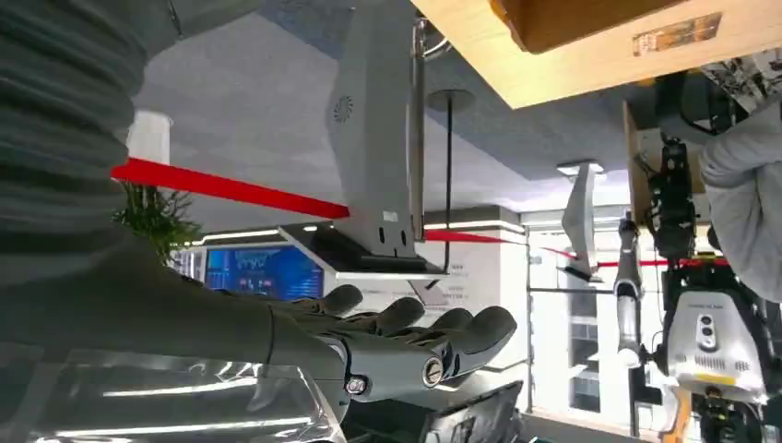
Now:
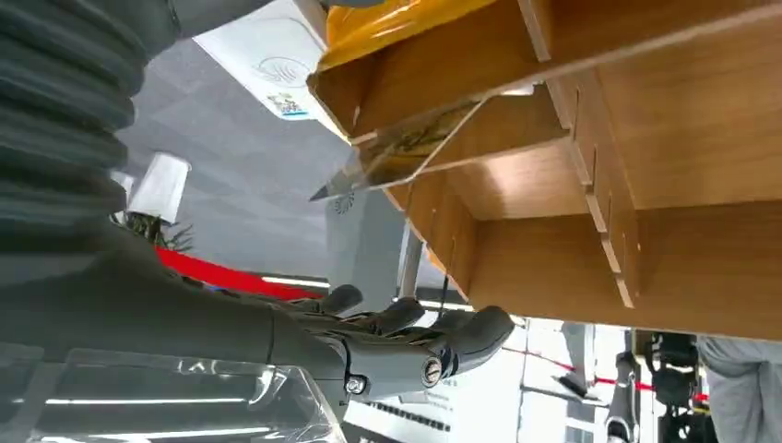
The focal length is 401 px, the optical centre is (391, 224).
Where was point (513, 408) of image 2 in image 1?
[523, 308]
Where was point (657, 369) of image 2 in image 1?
[657, 229]
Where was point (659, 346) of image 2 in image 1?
[658, 209]
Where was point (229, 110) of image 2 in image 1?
[201, 47]
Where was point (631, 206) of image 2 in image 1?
out of view
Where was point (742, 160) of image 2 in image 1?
out of view
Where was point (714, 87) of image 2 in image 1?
out of view
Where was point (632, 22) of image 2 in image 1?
out of view
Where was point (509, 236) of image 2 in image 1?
out of view
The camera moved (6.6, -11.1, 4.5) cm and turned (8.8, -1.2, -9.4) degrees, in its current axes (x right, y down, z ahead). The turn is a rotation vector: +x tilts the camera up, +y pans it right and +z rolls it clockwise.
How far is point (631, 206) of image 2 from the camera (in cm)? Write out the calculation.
In image 1: out of view, so can't triangulate
Depth by eye ~ 20.1 cm
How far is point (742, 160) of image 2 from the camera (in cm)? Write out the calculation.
In image 1: out of view, so can't triangulate
Depth by eye ~ 17.0 cm
